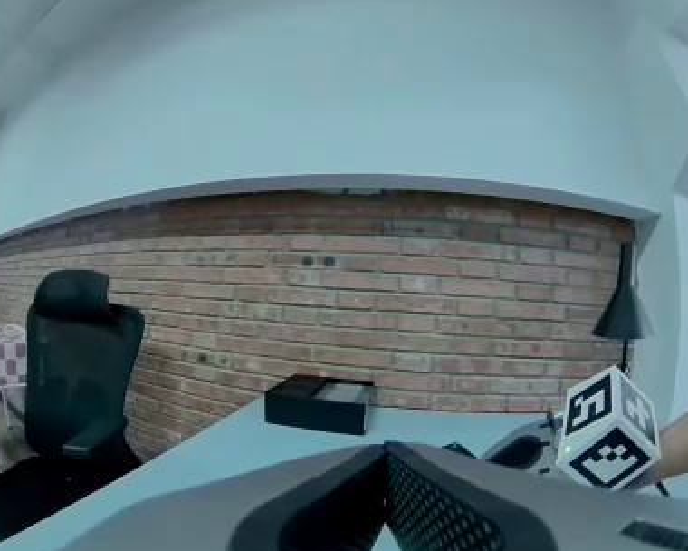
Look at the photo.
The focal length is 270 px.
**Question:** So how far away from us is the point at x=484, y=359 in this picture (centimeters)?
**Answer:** Around 71.0 centimeters.

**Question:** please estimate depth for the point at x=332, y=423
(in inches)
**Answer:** It's about 23.0 inches away.

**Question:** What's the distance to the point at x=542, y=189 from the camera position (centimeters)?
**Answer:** 62.7 centimeters from the camera.

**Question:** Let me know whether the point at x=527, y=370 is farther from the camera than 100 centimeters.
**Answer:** nope

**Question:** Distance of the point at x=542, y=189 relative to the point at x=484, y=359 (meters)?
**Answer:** Just about 0.520 meters.

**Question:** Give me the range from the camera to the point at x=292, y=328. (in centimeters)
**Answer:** Its depth is about 85.6 centimeters.

